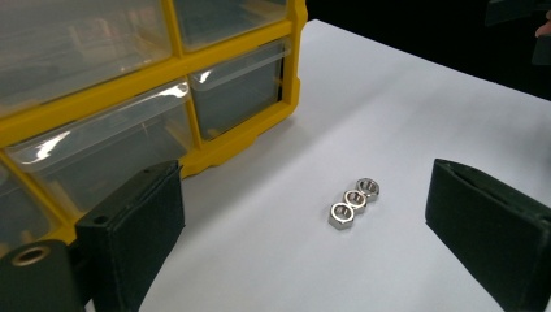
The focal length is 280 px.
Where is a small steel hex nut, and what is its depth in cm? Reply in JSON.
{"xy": [341, 215], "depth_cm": 25.7}
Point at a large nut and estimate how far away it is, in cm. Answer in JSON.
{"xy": [365, 185], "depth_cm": 27.5}
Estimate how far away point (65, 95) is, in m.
0.17
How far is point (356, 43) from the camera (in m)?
0.53
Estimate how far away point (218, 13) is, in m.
0.21
